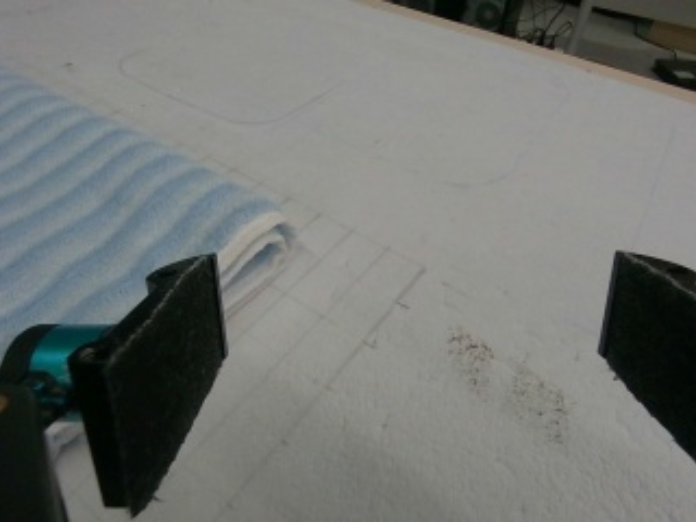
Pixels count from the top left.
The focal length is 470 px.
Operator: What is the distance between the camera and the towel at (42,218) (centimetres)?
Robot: The depth is 20.4 cm.
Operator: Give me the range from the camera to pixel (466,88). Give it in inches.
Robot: The camera is 13.0 in from pixel (466,88).
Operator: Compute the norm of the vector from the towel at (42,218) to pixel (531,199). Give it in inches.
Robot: Best guess: 9.1 in.
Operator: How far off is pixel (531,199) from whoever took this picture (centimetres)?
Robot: Close to 24.7 cm.
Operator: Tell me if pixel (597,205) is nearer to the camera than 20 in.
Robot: yes
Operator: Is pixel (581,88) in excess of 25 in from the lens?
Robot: no
